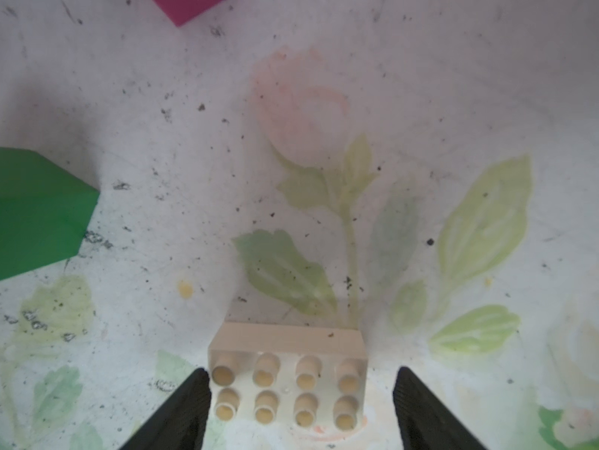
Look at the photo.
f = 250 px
What's the depth of the white brick seen at (287,339) in this frame, in cm? No need to be exact. Number only. 10
which one closer to camera, the spot at (174,369) or the spot at (128,89)? spot at (128,89)
What's the distance to the spot at (110,377) from the camera position, in cm? No need to be exact. Number only. 13
Give the depth of the spot at (481,101) relative to the camera. (in cm) No need to be exact. Number only. 9
How far does the camera sit from the spot at (82,341), in cm? No need to be exact. Number only. 12
Q: distance between the spot at (88,35) and the white brick seen at (287,339), in cm? No need to be exact. Number only. 13
Less than 4cm between the lens and the spot at (88,35)? (yes/no) no
